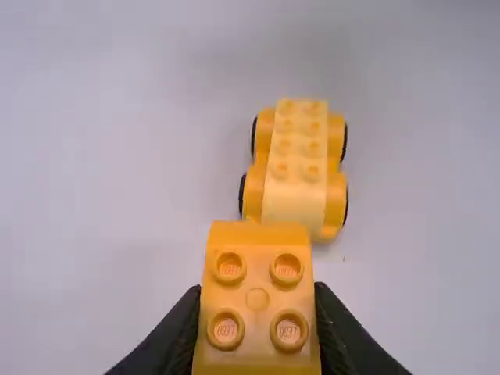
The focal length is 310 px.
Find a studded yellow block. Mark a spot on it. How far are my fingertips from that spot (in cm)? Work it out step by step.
Where the fingertips would meet: at (258, 301), depth ≈ 9.5 cm
Studded yellow block: at (258, 314), depth ≈ 7.9 cm
Ahead = object depth − fingertip depth = 7.9 − 9.5 = -1.6 cm
Right of the fingertips ≈ 0.0 cm
Down from the fingertips ≈ -0.2 cm
Straight-line distance = √(ahead² + right² + down²) = √((-1.6)² + 0.0² + (-0.2)²) = 1.6 cm
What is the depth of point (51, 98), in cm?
25.5
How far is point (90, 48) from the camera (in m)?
0.292
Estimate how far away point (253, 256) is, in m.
0.087
